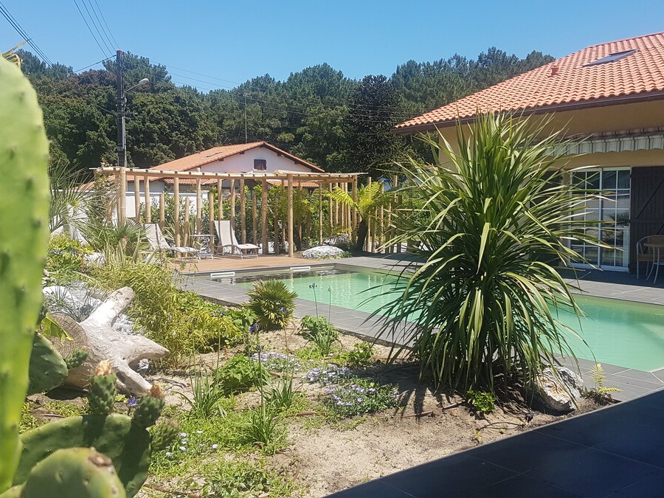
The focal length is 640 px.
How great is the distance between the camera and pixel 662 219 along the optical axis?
12890 millimetres

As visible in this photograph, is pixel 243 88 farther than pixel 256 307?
Yes

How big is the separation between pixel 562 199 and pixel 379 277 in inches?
353

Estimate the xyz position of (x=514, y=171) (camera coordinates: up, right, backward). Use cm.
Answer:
(60, 142, -491)

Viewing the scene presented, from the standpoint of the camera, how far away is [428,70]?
55623mm

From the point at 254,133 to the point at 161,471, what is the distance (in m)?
49.9

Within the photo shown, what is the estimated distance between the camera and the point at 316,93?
56.2 metres

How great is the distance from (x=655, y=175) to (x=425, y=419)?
35.1 feet

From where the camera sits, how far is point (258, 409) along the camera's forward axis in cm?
449

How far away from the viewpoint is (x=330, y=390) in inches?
194

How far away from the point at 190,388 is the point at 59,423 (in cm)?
336

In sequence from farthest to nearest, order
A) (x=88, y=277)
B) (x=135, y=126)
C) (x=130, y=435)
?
(x=135, y=126) → (x=88, y=277) → (x=130, y=435)

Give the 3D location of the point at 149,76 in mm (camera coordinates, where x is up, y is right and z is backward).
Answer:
(14363, -15143, -54218)

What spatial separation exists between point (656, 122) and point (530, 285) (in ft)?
32.4

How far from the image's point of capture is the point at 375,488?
3498mm

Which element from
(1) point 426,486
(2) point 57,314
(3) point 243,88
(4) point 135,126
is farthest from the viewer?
(3) point 243,88

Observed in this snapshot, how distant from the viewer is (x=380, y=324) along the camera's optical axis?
784 centimetres

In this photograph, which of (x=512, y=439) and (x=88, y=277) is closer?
(x=512, y=439)

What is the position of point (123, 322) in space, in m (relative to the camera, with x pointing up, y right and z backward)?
(-0.70, -1.98, -6.21)

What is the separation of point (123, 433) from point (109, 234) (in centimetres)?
907

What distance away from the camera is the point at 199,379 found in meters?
5.22

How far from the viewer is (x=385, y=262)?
15.4 meters

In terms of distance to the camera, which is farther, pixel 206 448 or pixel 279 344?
pixel 279 344
